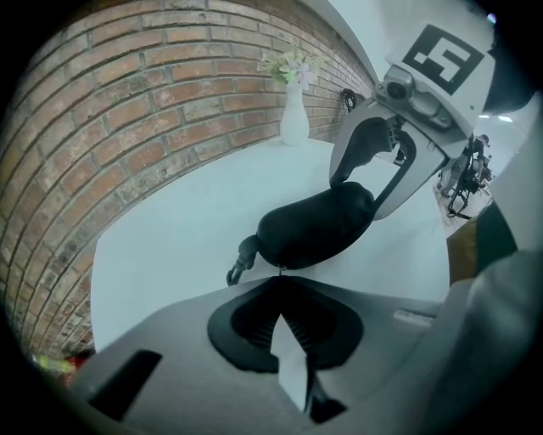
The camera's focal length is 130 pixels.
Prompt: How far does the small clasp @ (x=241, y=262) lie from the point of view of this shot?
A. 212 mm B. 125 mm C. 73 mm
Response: B

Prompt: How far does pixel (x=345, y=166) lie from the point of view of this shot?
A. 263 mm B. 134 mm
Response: B

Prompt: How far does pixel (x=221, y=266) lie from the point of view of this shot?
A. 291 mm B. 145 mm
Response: B

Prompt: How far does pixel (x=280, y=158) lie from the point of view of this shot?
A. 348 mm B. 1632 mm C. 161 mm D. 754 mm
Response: A

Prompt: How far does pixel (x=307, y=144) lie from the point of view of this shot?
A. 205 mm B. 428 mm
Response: B

